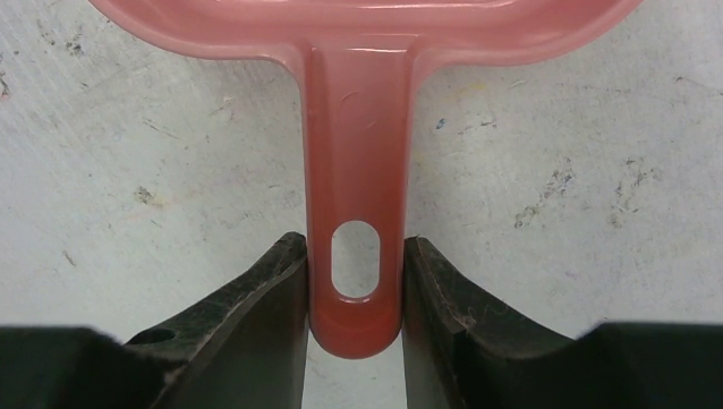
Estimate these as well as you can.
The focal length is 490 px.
what is distance of pixel (362, 164) to the camera
a) 11.9 centimetres
b) 7.7 centimetres
-> a
Estimate the distance that separates pixel (130, 112) and pixel (161, 126).
-> 1.1 centimetres
Depth reading at pixel (26, 73)?
a) 23.7 centimetres
b) 10.8 centimetres
c) 7.3 centimetres
d) 16.0 centimetres
-> d
Estimate how far from the lens pixel (161, 126) is.
a) 30.0 centimetres
b) 17.0 centimetres
-> b
